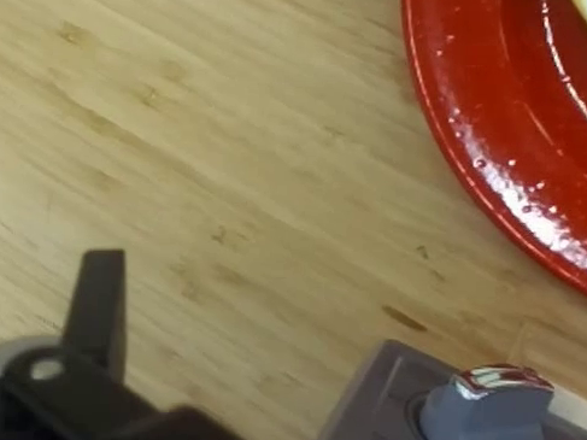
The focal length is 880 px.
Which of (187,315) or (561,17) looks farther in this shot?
(187,315)

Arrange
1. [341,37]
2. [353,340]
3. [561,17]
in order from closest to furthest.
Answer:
[561,17], [341,37], [353,340]

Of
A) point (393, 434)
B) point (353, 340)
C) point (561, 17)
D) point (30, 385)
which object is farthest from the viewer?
point (353, 340)

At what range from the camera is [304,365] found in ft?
1.289

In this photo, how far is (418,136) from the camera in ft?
1.180

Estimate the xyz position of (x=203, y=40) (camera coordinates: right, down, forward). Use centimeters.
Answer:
(-3.9, -7.8, 37.8)

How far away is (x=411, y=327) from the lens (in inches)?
14.75

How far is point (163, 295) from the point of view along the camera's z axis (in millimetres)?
407

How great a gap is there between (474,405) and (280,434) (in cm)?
17.4

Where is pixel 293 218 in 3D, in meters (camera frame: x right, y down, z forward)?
(-0.001, -0.001, 0.381)

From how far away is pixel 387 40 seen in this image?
35.6 cm

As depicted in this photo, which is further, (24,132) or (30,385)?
(24,132)

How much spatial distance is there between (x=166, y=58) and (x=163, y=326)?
124 mm

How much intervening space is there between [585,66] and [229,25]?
0.142 metres

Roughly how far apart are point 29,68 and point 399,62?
0.571ft

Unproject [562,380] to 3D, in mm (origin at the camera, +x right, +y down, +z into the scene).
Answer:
(103, 62, 359)

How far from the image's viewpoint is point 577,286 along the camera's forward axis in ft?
1.083

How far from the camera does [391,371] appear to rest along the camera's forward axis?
28.0cm

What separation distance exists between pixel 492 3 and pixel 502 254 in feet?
0.322

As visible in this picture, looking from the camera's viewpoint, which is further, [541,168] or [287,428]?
[287,428]

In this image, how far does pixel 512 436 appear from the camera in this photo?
0.827ft

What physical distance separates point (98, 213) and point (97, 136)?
0.037 m

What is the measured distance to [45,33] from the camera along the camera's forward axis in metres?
0.400
